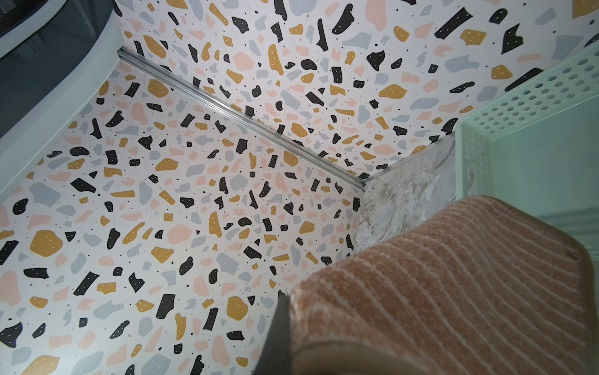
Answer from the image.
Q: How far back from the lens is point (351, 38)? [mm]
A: 456 millimetres
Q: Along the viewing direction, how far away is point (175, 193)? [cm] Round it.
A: 64 centimetres
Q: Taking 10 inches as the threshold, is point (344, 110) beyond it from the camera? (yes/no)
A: Yes
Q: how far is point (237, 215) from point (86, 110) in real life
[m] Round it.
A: 0.53 metres
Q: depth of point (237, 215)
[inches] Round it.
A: 27 inches
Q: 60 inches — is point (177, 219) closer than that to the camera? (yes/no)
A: Yes
